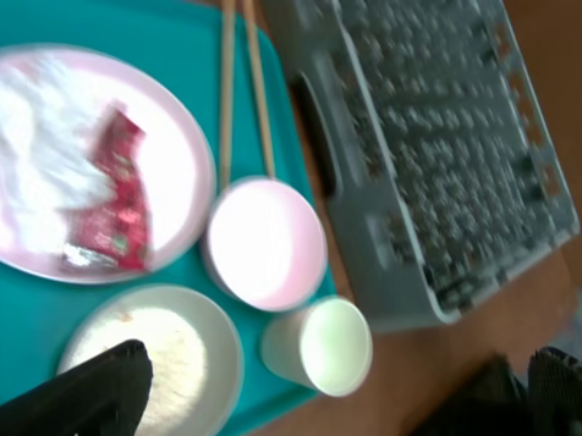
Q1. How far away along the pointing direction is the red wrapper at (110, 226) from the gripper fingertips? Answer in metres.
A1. Approximately 0.181 metres.

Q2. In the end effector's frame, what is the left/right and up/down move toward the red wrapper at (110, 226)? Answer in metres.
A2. Left 0.165 metres; down 0.056 metres.

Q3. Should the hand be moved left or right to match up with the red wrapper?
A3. Left.

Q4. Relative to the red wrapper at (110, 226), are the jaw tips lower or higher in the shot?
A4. Lower.

